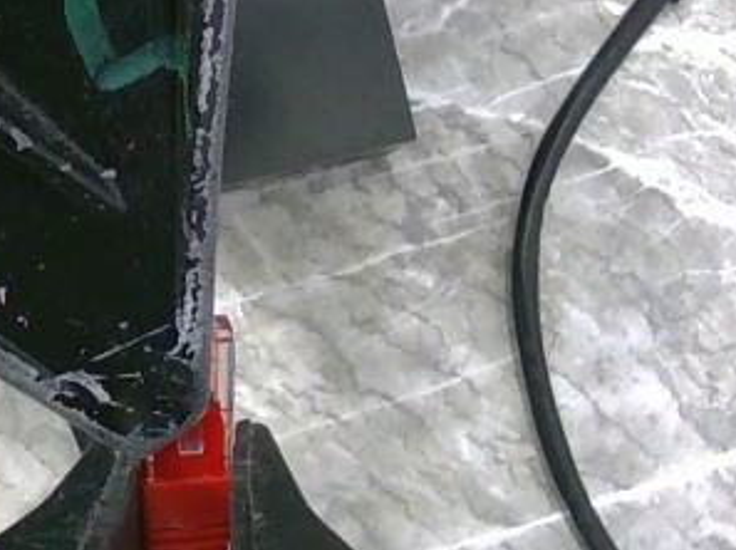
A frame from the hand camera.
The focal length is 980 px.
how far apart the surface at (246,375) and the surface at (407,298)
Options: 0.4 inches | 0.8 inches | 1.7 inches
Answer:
1.7 inches
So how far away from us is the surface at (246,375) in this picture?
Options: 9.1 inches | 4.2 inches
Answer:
9.1 inches
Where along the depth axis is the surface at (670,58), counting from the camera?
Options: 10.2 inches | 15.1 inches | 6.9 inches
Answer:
10.2 inches
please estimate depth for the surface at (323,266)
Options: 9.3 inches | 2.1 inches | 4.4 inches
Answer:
9.3 inches
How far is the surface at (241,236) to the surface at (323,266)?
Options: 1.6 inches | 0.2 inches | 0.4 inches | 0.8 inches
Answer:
0.8 inches
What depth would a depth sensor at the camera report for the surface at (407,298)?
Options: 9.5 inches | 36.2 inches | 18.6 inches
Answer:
9.5 inches
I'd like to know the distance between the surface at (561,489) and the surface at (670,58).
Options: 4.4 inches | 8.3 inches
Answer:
4.4 inches
